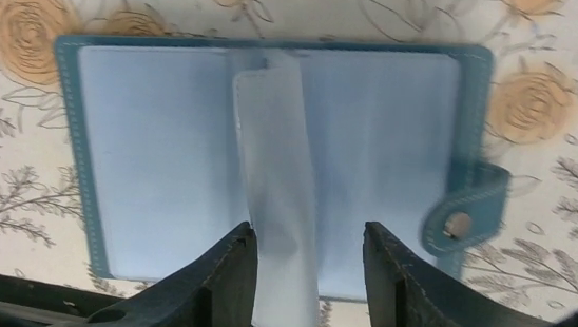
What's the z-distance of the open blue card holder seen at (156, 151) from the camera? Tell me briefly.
Roughly 17.5cm from the viewpoint.
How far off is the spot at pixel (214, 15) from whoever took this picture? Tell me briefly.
It's 16.8cm away.
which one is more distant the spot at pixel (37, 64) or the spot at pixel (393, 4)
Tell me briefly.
The spot at pixel (37, 64) is deeper.
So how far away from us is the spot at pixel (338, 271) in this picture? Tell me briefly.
17.6cm from the camera.
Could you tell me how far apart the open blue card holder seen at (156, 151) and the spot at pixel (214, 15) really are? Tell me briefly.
Best guess: 5.5cm.
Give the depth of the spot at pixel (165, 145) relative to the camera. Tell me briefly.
Looks like 17.4cm.
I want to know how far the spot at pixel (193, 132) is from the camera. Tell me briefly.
Approximately 17.1cm.
